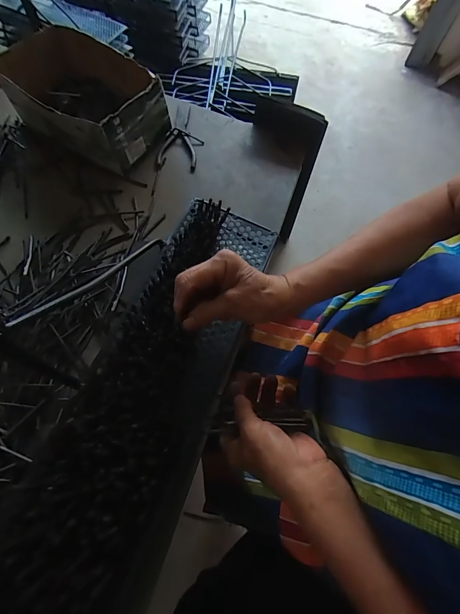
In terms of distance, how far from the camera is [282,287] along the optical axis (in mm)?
311

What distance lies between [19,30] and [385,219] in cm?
189.3

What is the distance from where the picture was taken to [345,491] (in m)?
0.27

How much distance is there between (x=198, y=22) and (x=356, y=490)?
2249mm

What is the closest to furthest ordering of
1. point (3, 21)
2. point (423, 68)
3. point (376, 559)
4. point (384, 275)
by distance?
point (376, 559) → point (384, 275) → point (3, 21) → point (423, 68)

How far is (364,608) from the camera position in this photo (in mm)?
243

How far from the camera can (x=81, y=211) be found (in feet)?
1.90

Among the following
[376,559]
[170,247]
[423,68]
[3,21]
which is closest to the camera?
[376,559]

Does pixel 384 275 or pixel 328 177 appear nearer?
pixel 384 275

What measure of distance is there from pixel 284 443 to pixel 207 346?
14.8 cm

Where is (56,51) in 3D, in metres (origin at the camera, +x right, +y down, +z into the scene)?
(-0.340, -0.502, 0.599)

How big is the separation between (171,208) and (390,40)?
7.693 feet

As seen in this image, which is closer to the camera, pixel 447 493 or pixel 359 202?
pixel 447 493

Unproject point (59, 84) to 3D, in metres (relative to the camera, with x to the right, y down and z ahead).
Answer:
(-0.362, -0.471, 0.648)

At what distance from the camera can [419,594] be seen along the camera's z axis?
0.22m

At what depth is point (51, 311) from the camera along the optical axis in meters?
0.46

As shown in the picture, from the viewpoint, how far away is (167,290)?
38.8 centimetres

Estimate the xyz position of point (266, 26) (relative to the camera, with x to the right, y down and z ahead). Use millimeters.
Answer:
(241, -1856, 2010)

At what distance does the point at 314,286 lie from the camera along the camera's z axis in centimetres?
31.7

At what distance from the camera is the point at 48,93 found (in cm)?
65.7

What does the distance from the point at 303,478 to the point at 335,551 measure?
53 mm

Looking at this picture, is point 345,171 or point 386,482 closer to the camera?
point 386,482

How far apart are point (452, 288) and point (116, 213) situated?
531 millimetres
